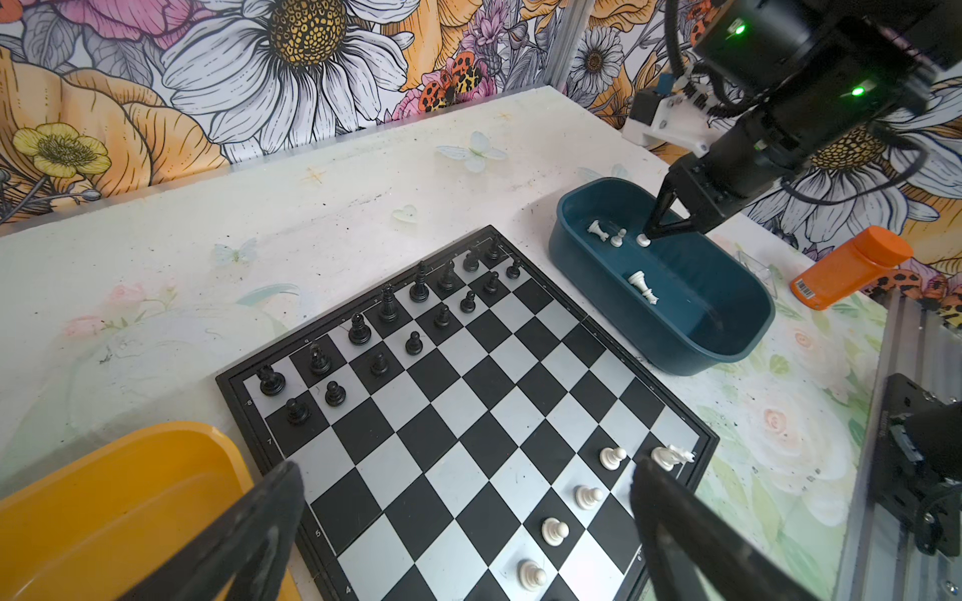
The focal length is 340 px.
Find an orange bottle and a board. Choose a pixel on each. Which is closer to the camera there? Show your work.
Orange bottle: at (867, 255), depth ≈ 42.4 cm
Board: at (456, 449), depth ≈ 27.3 cm
Compare the depths: 27.3 < 42.4
Closer to the camera: board
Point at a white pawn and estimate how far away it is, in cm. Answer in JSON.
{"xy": [613, 456], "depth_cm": 28.5}
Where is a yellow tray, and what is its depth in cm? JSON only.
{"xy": [95, 524], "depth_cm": 21.3}
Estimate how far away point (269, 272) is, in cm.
36.3
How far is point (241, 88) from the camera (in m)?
0.422
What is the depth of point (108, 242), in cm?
35.0
